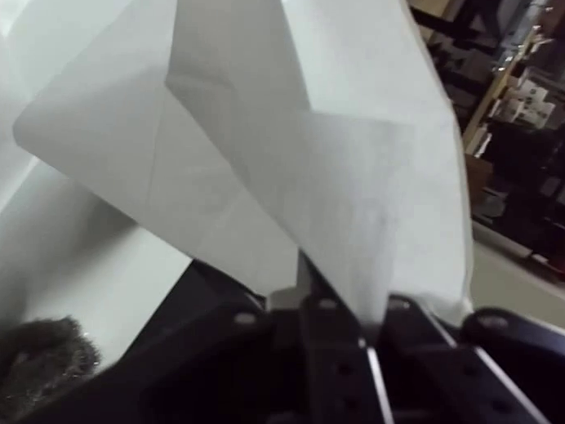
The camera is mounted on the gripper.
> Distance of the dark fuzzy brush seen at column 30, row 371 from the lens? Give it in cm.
39.4 centimeters
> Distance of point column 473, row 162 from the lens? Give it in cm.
271.0 centimeters
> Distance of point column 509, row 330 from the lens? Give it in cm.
12.3 centimeters
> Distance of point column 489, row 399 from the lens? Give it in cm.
9.5 centimeters
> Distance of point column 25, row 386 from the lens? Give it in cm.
39.0 centimeters
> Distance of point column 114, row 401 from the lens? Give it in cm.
9.3 centimeters
